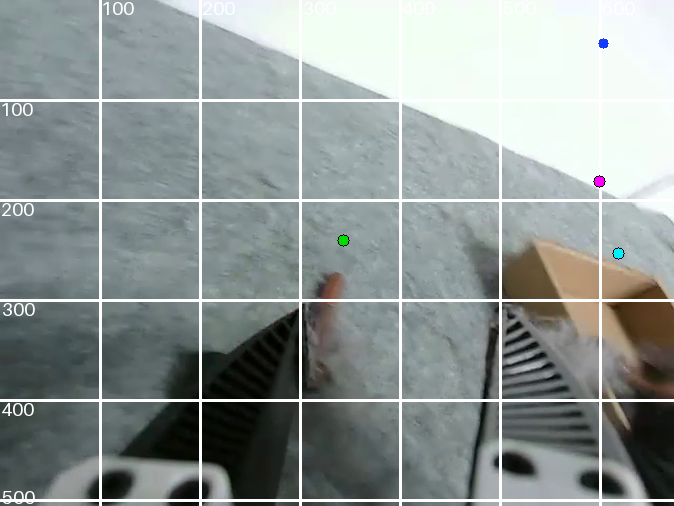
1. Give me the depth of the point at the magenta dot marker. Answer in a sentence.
From the viewpoint of this photo, the point at the magenta dot marker is 634 millimeters away.
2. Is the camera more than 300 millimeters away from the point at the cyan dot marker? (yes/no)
Yes
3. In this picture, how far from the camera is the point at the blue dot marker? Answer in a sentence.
From the viewpoint of this photo, the point at the blue dot marker is 474 millimeters away.
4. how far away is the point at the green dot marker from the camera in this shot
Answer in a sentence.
Along the camera's viewing axis, the point at the green dot marker is 297 millimeters out.
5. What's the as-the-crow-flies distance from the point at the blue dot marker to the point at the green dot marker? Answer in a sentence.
In the real scene, the point at the blue dot marker and the point at the green dot marker are separated by 374 millimeters, point to point.
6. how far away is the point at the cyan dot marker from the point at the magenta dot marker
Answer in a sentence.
A string stretched from the point at the magenta dot marker to the point at the cyan dot marker would measure 152 millimeters.
